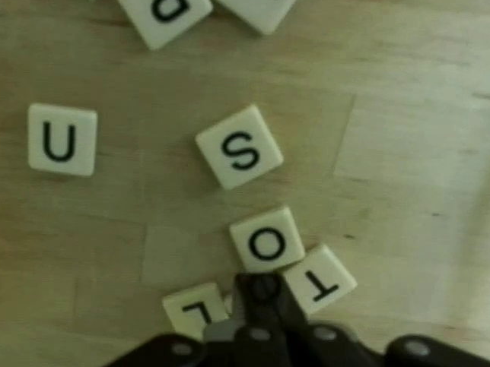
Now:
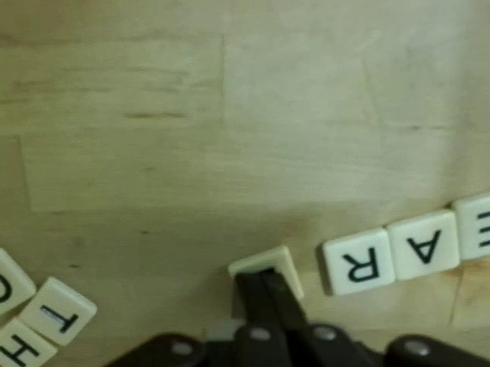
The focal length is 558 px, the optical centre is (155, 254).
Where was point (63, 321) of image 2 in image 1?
[321, 289]
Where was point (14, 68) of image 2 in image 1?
[383, 26]
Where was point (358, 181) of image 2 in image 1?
out of view
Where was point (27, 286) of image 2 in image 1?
[299, 248]
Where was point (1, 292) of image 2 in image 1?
[273, 250]
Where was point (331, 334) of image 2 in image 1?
on the gripper
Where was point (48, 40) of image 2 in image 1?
[430, 3]
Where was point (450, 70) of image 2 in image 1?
out of view
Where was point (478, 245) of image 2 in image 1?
out of view
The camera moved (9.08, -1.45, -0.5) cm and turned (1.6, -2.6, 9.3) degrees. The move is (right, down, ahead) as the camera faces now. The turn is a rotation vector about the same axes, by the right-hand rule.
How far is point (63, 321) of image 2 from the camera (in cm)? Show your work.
Same point in image 1: (321, 289)
Lens distortion: small
With the camera's turn undone = (321, 289) rotated by (-1.6, 2.6, -9.3) degrees = (354, 275)
Shift in x = 354 − 63 = 291 px
Pixels from centre = 354 − 155 = 199 px
Depth = (focal length × move right − pixels from centre × move ahead) ÷ shift = (558 × 9.08 − 199 × (-0.5)) ÷ 291 = (5066.64 − (-99.5)) ÷ 291 = 5166.14 ÷ 291 = 17.8 cm
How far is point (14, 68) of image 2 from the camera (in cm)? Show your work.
Same point in image 1: (383, 26)
Lens distortion: small
With the camera's turn undone = (383, 26) rotated by (-1.6, 2.6, -9.3) degrees = (371, 4)
Shift in x = 371 − 14 = 357 px
Pixels from centre = 371 − 155 = 216 px
Depth = (focal length × move right − pixels from centre × move ahead) ÷ shift = (558 × 9.08 − 216 × (-0.5)) ÷ 357 = (5066.64 − (-108)) ÷ 357 = 5174.64 ÷ 357 = 14.5 cm
